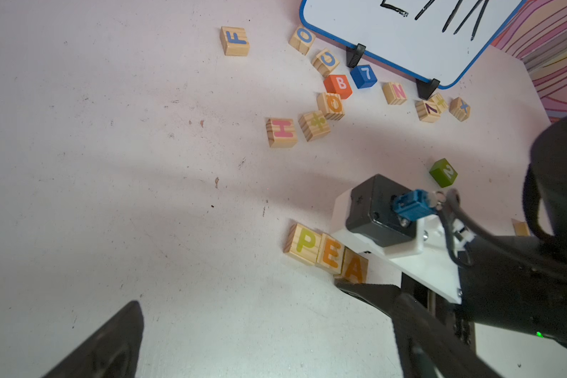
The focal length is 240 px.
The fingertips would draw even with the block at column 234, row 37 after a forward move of 270 mm.
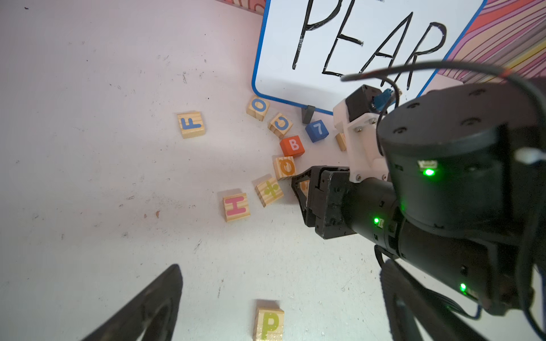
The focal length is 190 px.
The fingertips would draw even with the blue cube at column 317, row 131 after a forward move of 252 mm.
